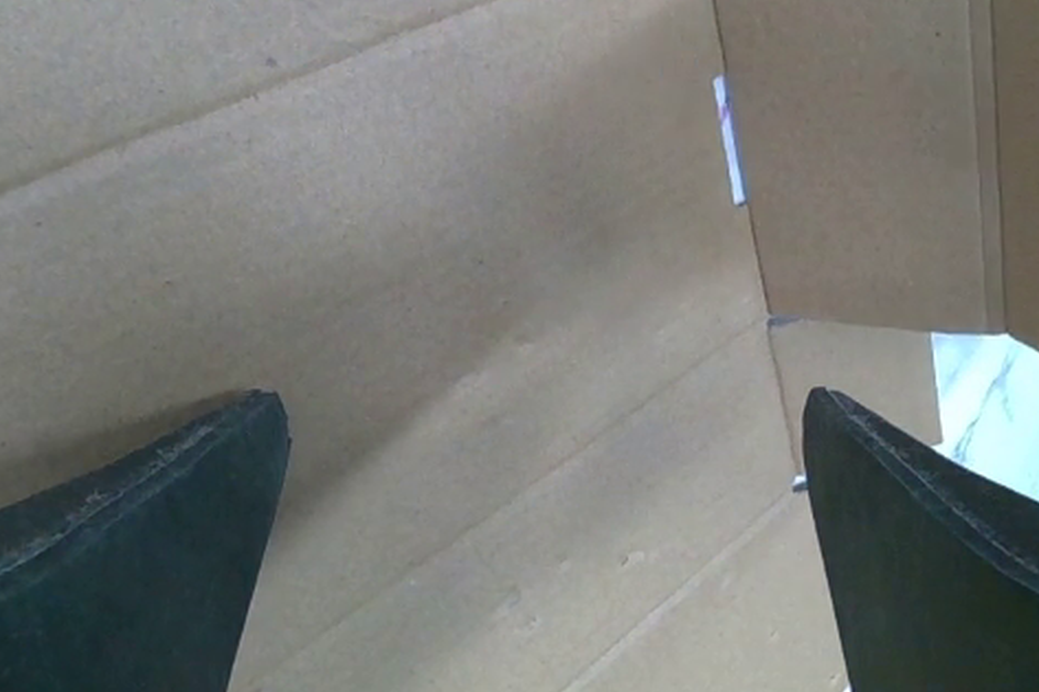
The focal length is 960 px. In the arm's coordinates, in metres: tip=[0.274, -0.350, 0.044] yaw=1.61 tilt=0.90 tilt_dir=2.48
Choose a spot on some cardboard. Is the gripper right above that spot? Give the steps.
Cardboard: at (190, 58)
Spot straight below the gripper: (438, 365)
Error right in the image ≈ -0.040 m
Error up in the image ≈ 0.054 m
Image right, in the arm's axes = (cos(yaw), sin(yaw)) = (cos(1.61), sin(1.61)) = (-0.039, 0.999)
Image up, in the arm's axes = (-sin(yaw), cos(yaw)) = (-0.999, -0.039)
Move = error right · image right + error up · image up = -0.040 · (-0.039, 0.999) + 0.054 · (-0.999, -0.039) = (-0.052, -0.042) m
Goal = tip + move = (0.274, -0.350) + (-0.052, -0.042) = (0.222, -0.392) m
Distance to move = √((-0.052)² + (-0.042)²) = 0.067 m
Lined up (within 0.02 m)? 0.067 ≥ 0.02, so no
